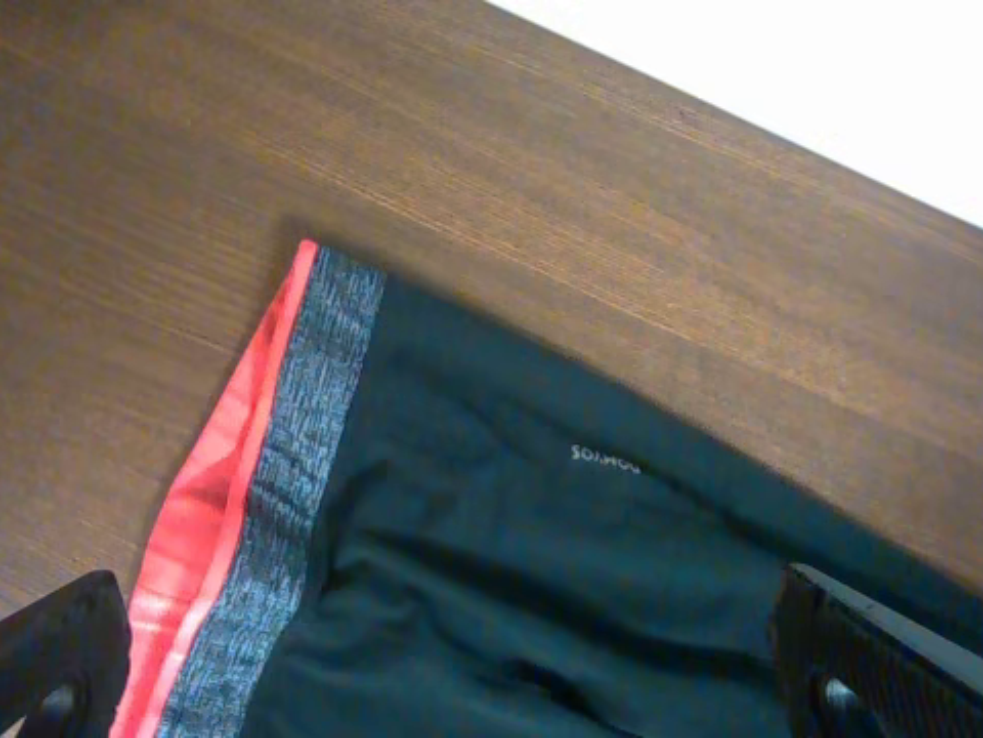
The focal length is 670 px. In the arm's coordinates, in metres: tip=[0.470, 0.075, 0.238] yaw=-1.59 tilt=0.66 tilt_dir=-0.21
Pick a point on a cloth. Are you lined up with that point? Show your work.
Cloth: pixel (515, 550)
Where the gripper would land if it went straight down: (382, 530)
Error right in the picture ~ 0.067 m
Error up in the picture ~ -0.010 m
Picture right, in the arm's axes = (cos(yaw), sin(yaw)) = (cos(-1.59), sin(-1.59)) = (-0.019, -1.000)
Picture up, in the arm's axes = (-sin(yaw), cos(yaw)) = (1.000, -0.019)
Move = error right * picture right + error up * picture up = 0.067 * (-0.019, -1.000) + (-0.010) * (1.000, -0.019) = (-0.011, -0.067) m
New position = tip + move = (0.470, 0.075) + (-0.011, -0.067) = (0.459, 0.008) m
Length of the move = sqrt((-0.011)**2 + (-0.067)**2) = 0.068 m
Lined up (within 0.02 m)? 0.068 >= 0.02, so no
